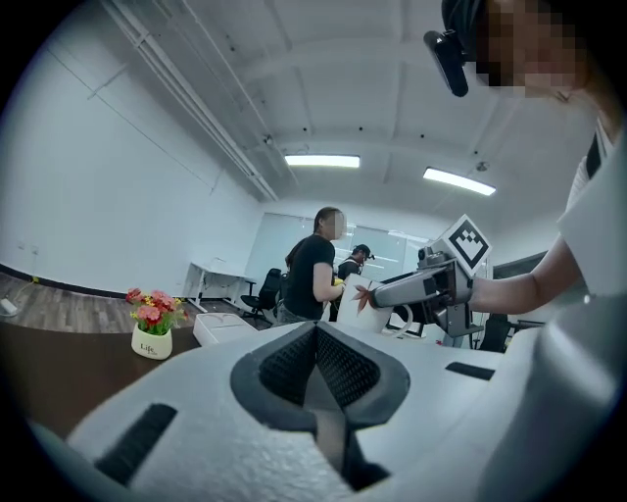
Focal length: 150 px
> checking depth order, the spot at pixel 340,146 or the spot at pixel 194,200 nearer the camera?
spot at pixel 194,200
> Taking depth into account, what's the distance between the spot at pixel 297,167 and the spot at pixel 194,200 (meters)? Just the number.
2.34
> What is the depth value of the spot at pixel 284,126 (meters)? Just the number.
2.41
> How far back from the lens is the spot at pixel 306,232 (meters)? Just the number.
3.10
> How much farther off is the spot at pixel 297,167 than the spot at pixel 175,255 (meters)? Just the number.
1.39
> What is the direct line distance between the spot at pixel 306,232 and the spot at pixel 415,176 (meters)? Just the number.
2.68
